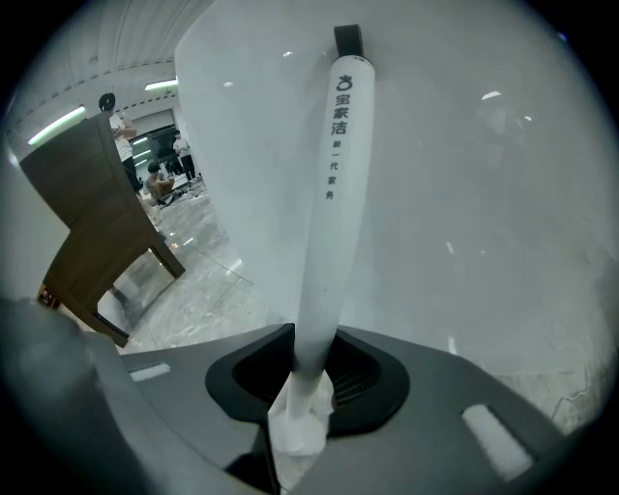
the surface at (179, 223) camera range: 102.1 cm
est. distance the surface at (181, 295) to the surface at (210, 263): 18.5 cm
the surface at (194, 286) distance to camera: 48.1 cm
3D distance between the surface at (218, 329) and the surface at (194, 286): 24.1 cm
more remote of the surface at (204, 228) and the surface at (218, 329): The surface at (204, 228)
